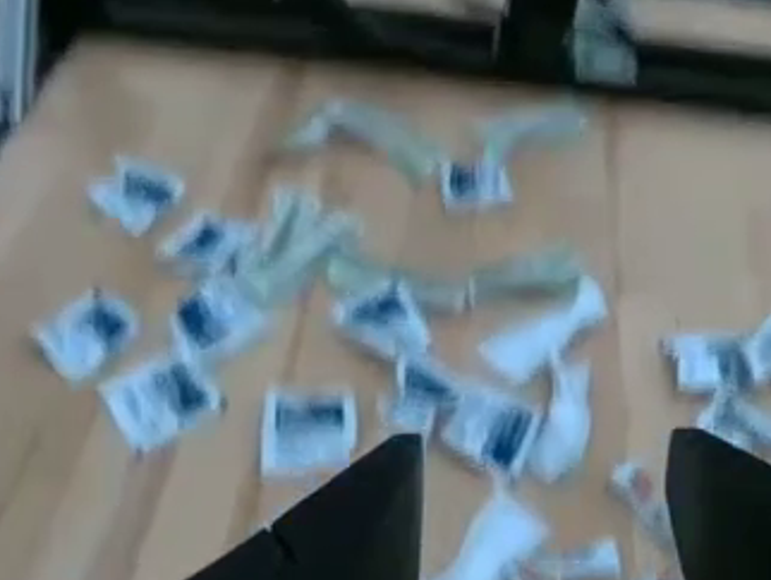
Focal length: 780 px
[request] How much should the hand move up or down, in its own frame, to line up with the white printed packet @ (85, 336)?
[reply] down 100 mm
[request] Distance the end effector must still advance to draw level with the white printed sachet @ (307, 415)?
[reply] approximately 274 mm
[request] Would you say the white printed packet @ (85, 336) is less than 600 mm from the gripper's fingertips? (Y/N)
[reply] Y
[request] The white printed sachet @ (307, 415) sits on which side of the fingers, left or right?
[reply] left
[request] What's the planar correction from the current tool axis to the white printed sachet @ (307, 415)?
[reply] left 96 mm, down 132 mm
